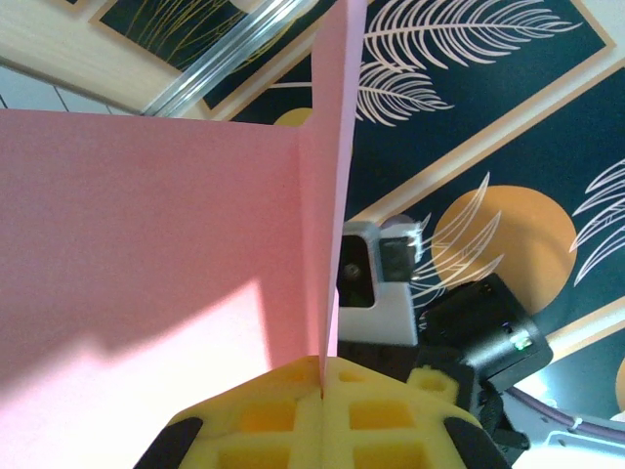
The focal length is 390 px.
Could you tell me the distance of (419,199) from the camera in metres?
0.693

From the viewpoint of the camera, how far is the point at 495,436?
0.279m

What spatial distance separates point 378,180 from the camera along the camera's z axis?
71.3 cm

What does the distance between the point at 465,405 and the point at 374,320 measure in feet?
0.226

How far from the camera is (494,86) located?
2.141 ft

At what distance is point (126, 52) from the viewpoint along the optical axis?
0.641 meters

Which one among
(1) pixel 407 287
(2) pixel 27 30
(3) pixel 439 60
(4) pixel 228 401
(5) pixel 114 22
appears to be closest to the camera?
(4) pixel 228 401

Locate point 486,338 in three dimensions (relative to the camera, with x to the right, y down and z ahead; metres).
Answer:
(0.111, 0.064, 0.242)

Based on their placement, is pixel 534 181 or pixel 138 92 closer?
pixel 534 181

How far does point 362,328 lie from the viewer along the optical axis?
20.9 centimetres

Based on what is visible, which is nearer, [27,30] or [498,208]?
[27,30]

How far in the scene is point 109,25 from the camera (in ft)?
1.905

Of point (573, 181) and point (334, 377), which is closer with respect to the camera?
point (334, 377)

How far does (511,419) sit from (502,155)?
0.479 m

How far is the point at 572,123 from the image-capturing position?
0.622 m

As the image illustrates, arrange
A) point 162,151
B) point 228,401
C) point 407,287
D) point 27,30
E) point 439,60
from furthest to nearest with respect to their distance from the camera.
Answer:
point 439,60 > point 27,30 > point 407,287 > point 162,151 > point 228,401

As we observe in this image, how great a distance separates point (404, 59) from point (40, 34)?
22.38 inches

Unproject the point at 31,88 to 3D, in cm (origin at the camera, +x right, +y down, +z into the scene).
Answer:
(-38.8, -20.6, 53.1)

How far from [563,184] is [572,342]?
0.262m

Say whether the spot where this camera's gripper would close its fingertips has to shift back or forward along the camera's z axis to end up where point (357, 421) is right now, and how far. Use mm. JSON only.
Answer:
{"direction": "back", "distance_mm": 23}

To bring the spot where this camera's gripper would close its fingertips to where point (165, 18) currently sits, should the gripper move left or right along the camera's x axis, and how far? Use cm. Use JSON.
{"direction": "left", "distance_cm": 24.2}

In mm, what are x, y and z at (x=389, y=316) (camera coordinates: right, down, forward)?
(41, 42, 203)

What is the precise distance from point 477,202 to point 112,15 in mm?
651

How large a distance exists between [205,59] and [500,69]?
0.548m

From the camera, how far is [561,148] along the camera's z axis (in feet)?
2.059

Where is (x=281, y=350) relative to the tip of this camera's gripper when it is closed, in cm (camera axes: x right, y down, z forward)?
(-1.2, 0.6, 4.3)

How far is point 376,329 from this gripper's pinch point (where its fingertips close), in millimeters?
119
